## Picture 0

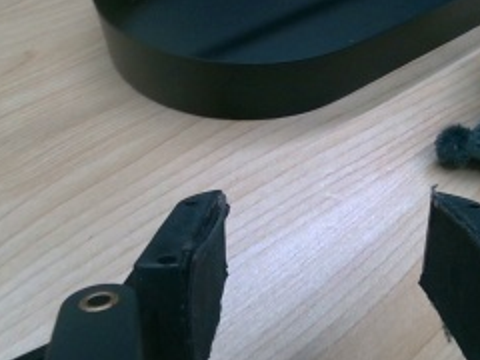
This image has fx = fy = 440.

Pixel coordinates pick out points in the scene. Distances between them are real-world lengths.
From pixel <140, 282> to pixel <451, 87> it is 20 centimeters.
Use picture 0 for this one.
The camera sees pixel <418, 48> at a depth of 23 centimeters.
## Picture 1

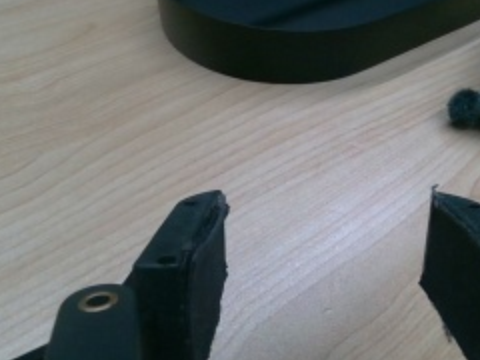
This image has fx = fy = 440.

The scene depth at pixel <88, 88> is 23 centimeters.
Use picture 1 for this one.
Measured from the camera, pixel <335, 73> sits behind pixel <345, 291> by 8 centimeters.
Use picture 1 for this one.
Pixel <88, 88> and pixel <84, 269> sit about 11 centimeters from each other.
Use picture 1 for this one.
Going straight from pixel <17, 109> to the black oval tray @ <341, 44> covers 16 centimeters.
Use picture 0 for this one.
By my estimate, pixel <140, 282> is 7 centimeters from the camera.
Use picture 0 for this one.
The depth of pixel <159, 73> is 20 centimeters.
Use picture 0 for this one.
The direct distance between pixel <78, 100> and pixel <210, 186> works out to 8 centimeters.
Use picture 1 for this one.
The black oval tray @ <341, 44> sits 22 centimeters from the camera.
